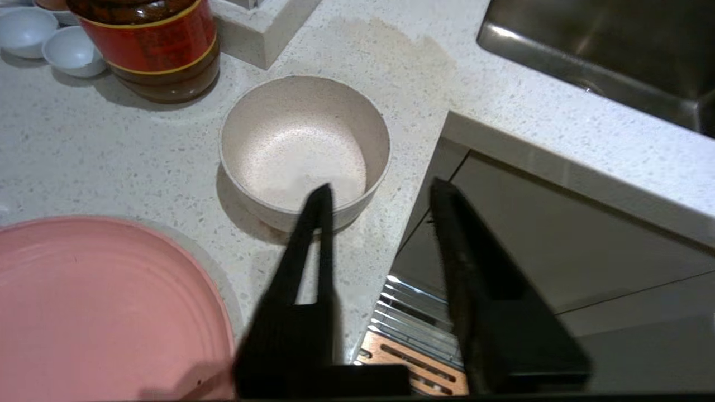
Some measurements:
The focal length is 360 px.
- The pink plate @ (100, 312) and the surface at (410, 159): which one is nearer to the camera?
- That's the pink plate @ (100, 312).
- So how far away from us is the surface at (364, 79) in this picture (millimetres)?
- About 351 millimetres from the camera.
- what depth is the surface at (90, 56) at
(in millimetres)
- It's 304 millimetres away.
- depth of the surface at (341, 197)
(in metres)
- Approximately 0.280 metres.
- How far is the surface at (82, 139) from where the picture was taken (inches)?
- Its depth is about 11.3 inches.
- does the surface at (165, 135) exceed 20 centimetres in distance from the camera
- Yes.
